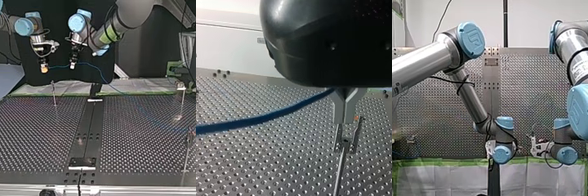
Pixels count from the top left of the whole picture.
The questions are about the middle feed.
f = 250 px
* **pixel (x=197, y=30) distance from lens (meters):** 1.263
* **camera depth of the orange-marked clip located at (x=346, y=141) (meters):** 0.330
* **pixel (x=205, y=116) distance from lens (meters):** 0.595
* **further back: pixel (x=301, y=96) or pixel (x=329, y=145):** pixel (x=301, y=96)
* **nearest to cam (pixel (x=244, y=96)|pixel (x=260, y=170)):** pixel (x=260, y=170)
